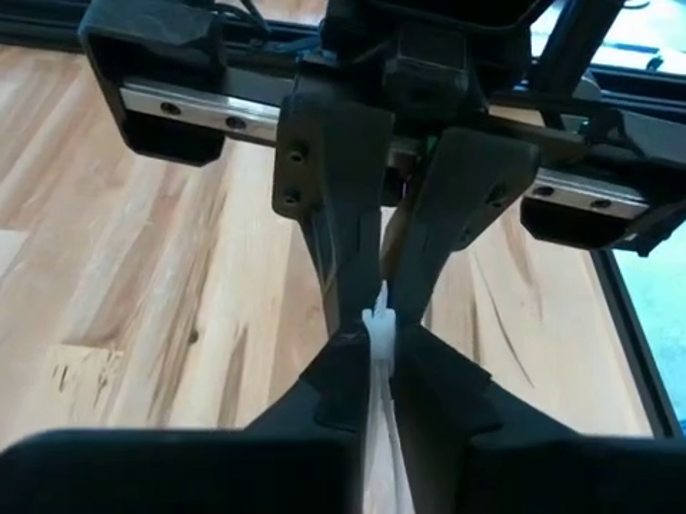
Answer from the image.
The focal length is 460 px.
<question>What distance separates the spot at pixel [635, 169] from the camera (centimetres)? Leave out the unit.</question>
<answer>14.6</answer>
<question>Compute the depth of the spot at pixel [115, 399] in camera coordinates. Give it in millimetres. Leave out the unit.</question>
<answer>251</answer>
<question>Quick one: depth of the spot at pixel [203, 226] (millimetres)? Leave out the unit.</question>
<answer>334</answer>
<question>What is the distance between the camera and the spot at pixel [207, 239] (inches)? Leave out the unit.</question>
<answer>12.9</answer>
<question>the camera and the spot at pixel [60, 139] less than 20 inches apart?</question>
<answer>yes</answer>
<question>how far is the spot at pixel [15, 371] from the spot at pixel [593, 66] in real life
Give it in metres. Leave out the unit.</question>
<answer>0.582</answer>
